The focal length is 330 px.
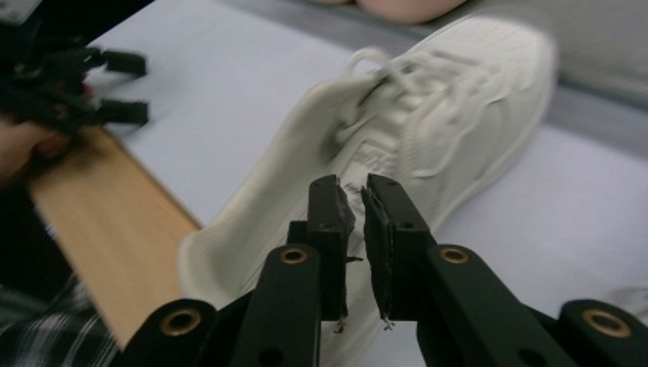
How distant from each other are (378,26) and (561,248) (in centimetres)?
25.2

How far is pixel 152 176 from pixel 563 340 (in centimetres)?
30.2

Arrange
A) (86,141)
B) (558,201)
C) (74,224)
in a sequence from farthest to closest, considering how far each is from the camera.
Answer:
(86,141), (74,224), (558,201)

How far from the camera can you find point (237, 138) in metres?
0.288

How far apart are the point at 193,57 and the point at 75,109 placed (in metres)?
0.137

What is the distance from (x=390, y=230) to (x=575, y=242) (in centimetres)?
16.6

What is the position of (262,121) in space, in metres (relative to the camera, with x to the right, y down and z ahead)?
(-0.054, -0.054, 0.292)

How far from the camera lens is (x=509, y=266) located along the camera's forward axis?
186 millimetres

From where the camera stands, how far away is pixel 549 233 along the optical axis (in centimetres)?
19.1

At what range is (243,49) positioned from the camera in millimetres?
358

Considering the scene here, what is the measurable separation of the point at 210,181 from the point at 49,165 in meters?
0.215

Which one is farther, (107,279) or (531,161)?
(107,279)

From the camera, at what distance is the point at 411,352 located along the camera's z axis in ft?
0.572

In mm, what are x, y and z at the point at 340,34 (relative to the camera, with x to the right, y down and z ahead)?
(17, -150, 336)

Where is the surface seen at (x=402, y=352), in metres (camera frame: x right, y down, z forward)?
(0.042, 0.090, 0.175)

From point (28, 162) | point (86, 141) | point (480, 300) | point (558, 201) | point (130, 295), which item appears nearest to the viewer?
point (480, 300)

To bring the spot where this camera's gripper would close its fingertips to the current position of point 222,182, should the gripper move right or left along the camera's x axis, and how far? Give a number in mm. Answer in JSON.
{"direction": "left", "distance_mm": 89}

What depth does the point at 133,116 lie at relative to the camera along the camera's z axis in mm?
309

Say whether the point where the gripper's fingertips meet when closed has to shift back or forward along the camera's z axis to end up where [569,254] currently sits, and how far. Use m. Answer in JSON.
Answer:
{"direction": "forward", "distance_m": 0.070}

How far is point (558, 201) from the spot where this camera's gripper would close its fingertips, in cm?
15.9

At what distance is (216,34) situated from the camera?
38.8cm

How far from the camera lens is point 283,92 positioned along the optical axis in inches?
12.06

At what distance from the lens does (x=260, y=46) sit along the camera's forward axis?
35.4 centimetres

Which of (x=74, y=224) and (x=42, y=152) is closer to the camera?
(x=74, y=224)

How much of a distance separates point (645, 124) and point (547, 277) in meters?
0.128

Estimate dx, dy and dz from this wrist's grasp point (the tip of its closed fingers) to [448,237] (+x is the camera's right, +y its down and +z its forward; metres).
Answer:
(0.067, 0.027, 0.089)
